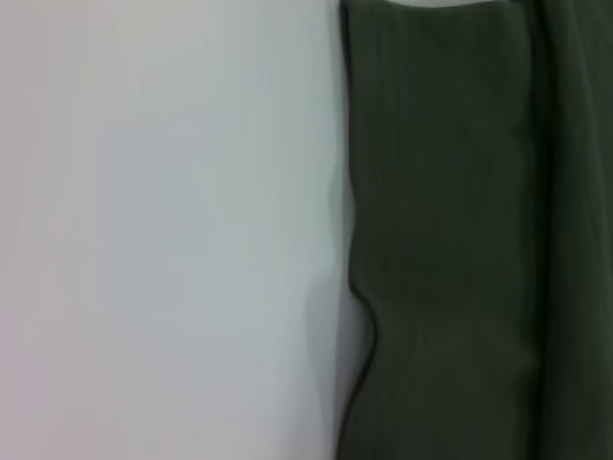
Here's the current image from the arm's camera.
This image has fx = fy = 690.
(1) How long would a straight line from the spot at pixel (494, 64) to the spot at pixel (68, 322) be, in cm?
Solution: roughly 17.7 cm
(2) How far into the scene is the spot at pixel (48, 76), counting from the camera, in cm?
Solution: roughly 17.6 cm
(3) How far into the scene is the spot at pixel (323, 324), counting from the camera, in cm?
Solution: roughly 20.4 cm
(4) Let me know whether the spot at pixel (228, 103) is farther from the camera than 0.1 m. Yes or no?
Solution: yes
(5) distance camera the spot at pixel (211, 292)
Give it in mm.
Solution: roughly 188 mm
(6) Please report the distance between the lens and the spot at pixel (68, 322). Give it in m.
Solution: roughly 0.167 m
